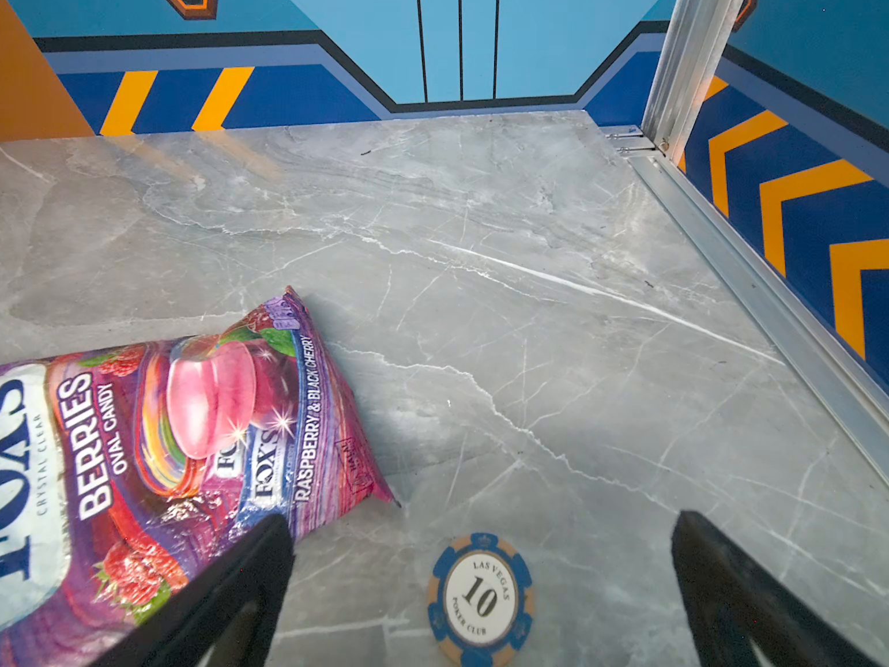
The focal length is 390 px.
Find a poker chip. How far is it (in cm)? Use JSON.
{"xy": [479, 586], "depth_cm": 14.9}
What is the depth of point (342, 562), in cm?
15.4
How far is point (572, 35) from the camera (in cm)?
39.0
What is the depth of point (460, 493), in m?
0.172
